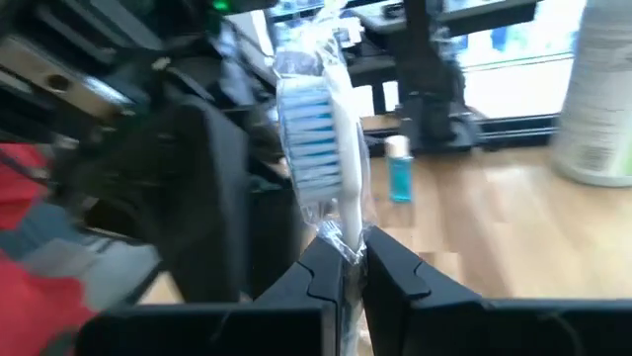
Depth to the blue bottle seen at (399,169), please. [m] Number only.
0.411

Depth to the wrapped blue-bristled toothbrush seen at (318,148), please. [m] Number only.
0.084

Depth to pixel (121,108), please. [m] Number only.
0.110

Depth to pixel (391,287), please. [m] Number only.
0.065

